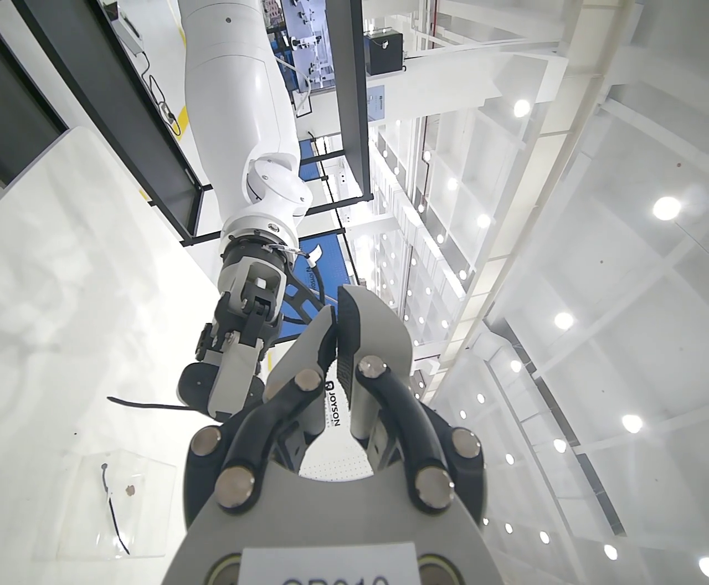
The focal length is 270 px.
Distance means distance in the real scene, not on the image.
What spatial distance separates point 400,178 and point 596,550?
17.220 ft

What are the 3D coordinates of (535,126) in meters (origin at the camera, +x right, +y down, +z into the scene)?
(1.695, -1.397, 2.436)

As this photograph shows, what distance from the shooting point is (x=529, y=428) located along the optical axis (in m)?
3.314

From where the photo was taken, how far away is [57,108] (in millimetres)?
874

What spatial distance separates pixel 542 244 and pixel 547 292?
1.707ft

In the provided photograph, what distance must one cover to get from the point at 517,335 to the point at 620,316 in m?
1.261

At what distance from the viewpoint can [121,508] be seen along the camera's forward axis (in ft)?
0.894

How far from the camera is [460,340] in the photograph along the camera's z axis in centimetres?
392.0

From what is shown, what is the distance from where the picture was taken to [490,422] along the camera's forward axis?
13.308ft

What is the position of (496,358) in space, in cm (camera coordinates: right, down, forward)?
(198.2, 109.3, 368.4)

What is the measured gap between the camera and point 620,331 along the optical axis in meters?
2.200

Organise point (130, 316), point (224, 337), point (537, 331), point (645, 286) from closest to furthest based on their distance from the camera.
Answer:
1. point (224, 337)
2. point (130, 316)
3. point (645, 286)
4. point (537, 331)

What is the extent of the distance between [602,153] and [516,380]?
2674mm

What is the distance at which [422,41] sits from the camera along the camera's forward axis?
2997 millimetres

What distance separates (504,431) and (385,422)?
4833 millimetres

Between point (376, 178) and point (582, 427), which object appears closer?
point (582, 427)

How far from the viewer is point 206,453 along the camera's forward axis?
0.215ft

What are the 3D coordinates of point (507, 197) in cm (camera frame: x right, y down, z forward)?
(160.3, -82.6, 276.3)

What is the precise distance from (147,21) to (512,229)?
3452mm

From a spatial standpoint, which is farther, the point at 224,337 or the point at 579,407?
the point at 579,407

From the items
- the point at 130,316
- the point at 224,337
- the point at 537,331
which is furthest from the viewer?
the point at 537,331

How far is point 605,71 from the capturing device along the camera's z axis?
2.002 meters

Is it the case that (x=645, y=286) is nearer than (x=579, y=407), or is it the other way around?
(x=645, y=286)
